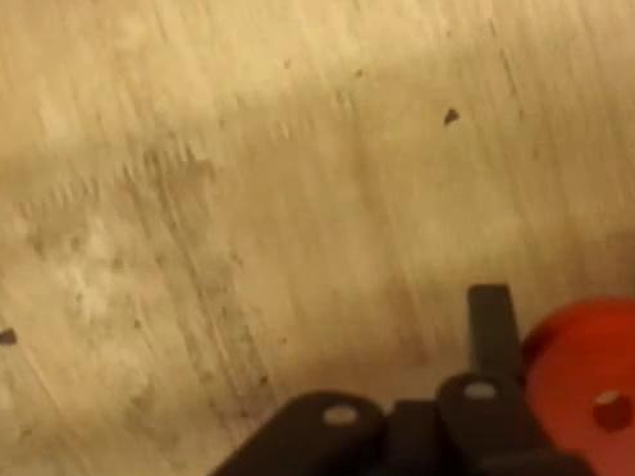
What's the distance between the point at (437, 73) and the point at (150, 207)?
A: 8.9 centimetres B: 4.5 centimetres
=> A: 8.9 centimetres
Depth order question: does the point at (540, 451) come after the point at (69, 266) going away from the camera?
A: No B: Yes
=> A: No
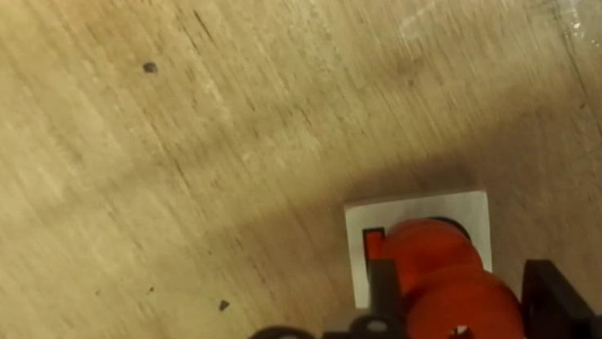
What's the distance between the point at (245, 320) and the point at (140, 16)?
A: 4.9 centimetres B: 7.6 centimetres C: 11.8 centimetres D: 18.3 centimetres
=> C: 11.8 centimetres
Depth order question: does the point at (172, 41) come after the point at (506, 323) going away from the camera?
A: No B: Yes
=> B: Yes
